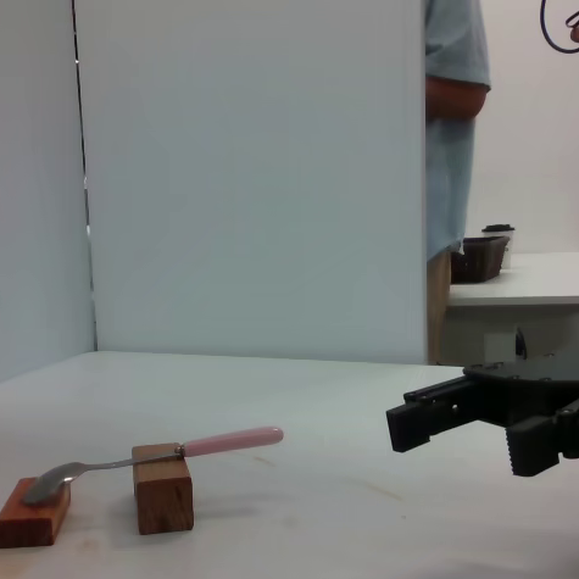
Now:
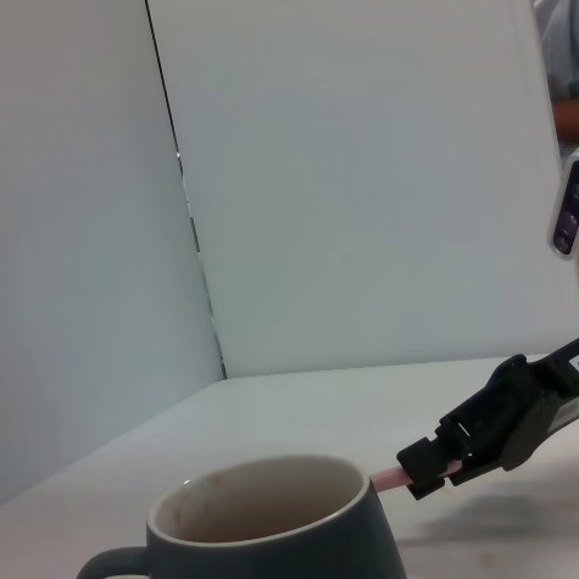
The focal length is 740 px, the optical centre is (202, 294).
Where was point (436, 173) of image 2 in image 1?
[318, 186]
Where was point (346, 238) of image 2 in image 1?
[229, 232]
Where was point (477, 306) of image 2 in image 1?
[335, 313]
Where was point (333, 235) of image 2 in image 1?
[217, 228]
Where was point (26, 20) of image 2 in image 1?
out of view
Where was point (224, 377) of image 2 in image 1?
[95, 348]
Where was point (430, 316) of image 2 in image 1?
[293, 317]
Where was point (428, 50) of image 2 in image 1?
[327, 70]
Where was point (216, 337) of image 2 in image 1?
[92, 309]
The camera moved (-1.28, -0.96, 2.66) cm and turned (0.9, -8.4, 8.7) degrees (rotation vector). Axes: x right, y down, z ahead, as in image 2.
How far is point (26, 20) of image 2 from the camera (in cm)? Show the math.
In image 1: out of view, so can't triangulate
Estimated depth ≈ 70.0 cm
